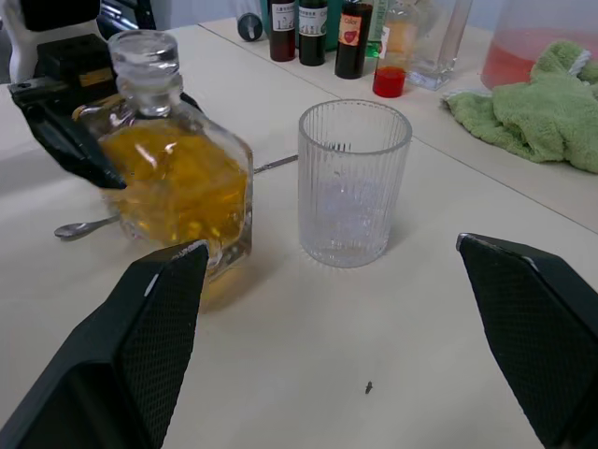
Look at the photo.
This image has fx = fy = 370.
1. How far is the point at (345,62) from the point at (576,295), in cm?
47 cm.
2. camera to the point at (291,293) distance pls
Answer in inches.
10 in.
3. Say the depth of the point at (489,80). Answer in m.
0.46 m.
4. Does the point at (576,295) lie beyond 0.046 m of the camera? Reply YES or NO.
YES.
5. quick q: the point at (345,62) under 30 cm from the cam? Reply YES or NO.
NO.
